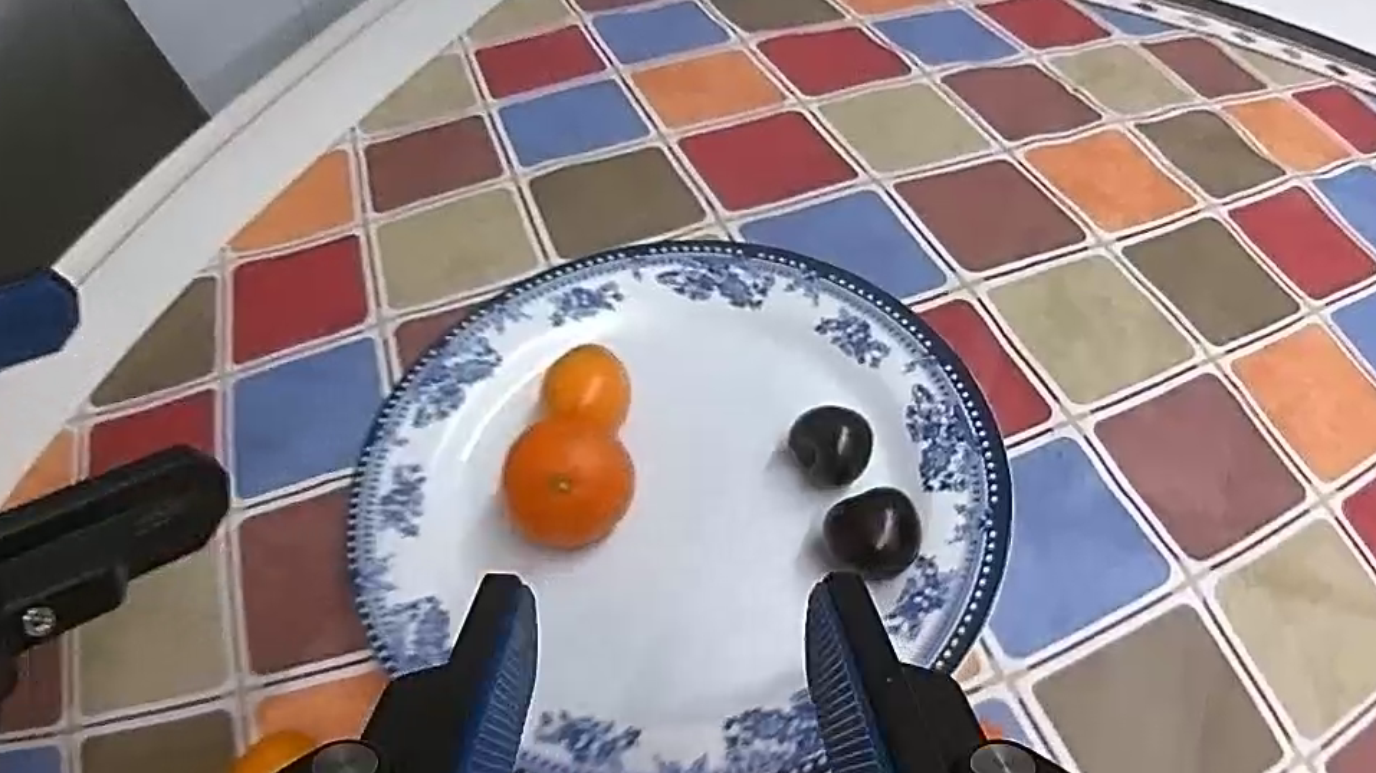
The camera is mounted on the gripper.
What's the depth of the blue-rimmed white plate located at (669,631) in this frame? 26.0 cm.
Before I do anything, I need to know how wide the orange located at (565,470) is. 4.0 cm.
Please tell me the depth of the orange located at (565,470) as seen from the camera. 26.2 cm.
